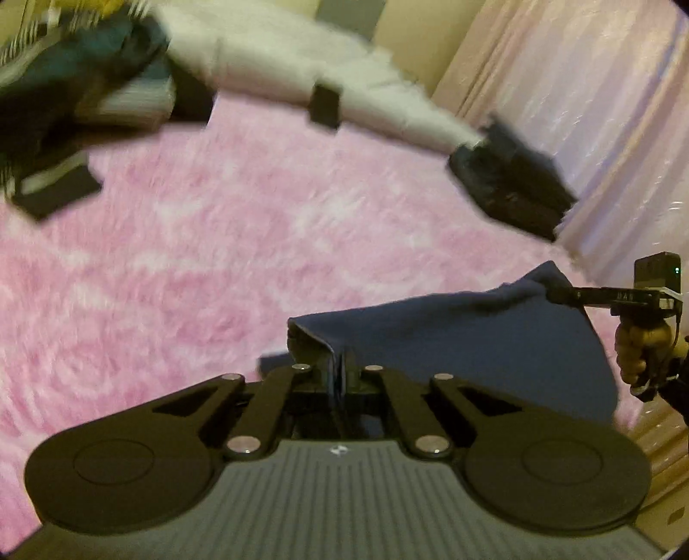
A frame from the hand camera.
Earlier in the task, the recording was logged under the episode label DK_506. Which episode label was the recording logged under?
DK_506
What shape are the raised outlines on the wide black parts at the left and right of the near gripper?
They are round.
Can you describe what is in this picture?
A black gripper in the foreground and a hand-held one on the right hold a dark blue cloth above a bed with a mottled pink and white cover, with dark folded fabric, a pile of clothes and pale curtains around it.
What's the z-distance of the spot at pixel (131,296) from the camera, in m? Use a full sentence.
The distance from the camera to the spot at pixel (131,296) is 0.198 m.
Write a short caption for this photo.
A gripper holds up a dark blue cloth over a pink bed while another gripper holds its far end.
how far away is the spot at pixel (302,29) from the camera in this shot
(Unit: m) Use a full sentence.
Looking through the camera, the spot at pixel (302,29) is about 0.947 m away.
